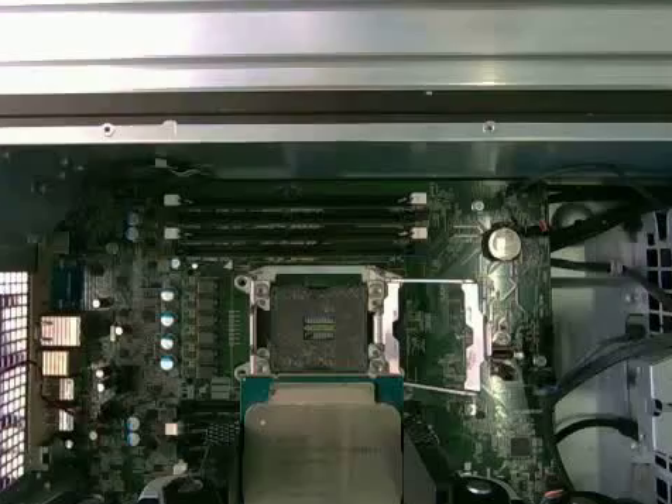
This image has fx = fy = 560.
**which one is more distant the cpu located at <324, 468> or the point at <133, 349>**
The point at <133, 349>

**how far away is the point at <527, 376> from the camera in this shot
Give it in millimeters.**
354 millimeters

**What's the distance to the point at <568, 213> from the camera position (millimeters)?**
375 millimeters

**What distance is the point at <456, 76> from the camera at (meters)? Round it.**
0.38 meters

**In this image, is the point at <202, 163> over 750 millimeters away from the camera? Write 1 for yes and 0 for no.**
0

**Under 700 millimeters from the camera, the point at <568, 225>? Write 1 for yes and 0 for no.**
1

